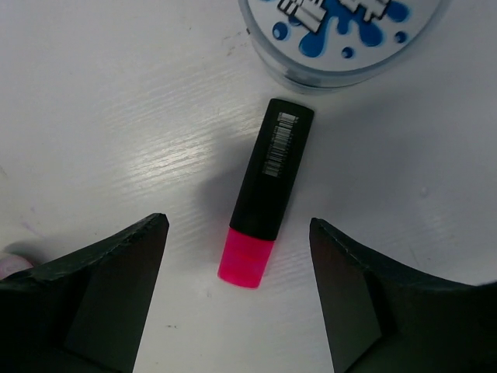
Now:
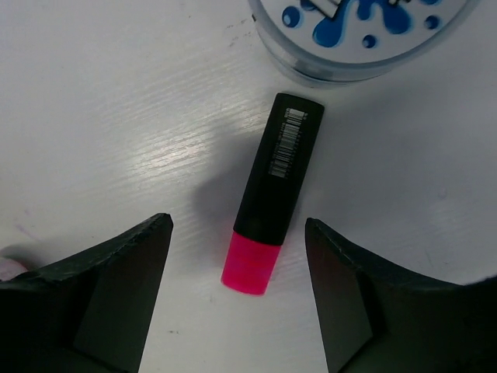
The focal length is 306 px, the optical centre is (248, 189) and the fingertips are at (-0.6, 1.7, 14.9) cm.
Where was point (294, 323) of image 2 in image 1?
[287, 317]
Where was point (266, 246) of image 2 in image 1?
[260, 241]
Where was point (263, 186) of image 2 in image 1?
[258, 184]
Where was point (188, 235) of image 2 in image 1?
[187, 232]
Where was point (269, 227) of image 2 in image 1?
[263, 223]
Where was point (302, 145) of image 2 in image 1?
[294, 146]
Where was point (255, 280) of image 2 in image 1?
[250, 275]
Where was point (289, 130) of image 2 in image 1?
[281, 133]
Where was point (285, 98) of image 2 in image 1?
[278, 103]
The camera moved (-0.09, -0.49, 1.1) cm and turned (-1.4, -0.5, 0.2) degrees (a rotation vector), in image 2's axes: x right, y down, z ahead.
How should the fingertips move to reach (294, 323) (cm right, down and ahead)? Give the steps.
Same point in image 1: (287, 317)
Lens distortion: small
Corrected for the turn = (287, 317) rotated by (1.4, 0.5, -0.2) degrees = (290, 308)
Disparity in y = 308 − 323 = -15 px
Pixels from centre = 308 − 189 = 119 px
Depth = (focal length × move down − pixels from centre × move ahead) ÷ disparity = (306 × (-0.49) − 119 × 1.1) ÷ (-15) = (-149.94 − 130.9) ÷ (-15) = -280.84 ÷ (-15) = 18.7 cm
Right of the camera = (x − centre x) × depth ÷ focal length = (294 − 248) × 18.7 ÷ 306 = 2.8 cm
Down from the camera = (y − centre y) × depth ÷ focal length = (323 − 189) × 18.7 ÷ 306 = 8.2 cm
From the fingertips = (right, down, depth) − fingertips = (2.8, 8.2, 18.7) − (-0.6, 1.7, 14.9) = (3.4, 6.5, 3.8) cm
Between the fingers? no
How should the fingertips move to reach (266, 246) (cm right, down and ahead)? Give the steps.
Same point in image 1: (260, 241)
Lens distortion: small
Corrected for the turn = (260, 241) rotated by (1.4, 0.5, -0.2) degrees = (263, 233)
Disparity in y = 233 − 246 = -13 px
Pixels from centre = 233 − 189 = 44 px
Depth = (focal length × move down − pixels from centre × move ahead) ÷ disparity = (306 × (-0.49) − 44 × 1.1) ÷ (-13) = (-149.94 − 48.4) ÷ (-13) = -198.34 ÷ (-13) = 15.3 cm
Right of the camera = (x − centre x) × depth ÷ focal length = (266 − 248) × 15.3 ÷ 306 = 0.9 cm
Down from the camera = (y − centre y) × depth ÷ focal length = (246 − 189) × 15.3 ÷ 306 = 2.9 cm
From the fingertips = (right, down, depth) − fingertips = (0.9, 2.9, 15.3) − (-0.6, 1.7, 14.9) = (1.5, 1.2, 0.4) cm
Between the fingers? yes
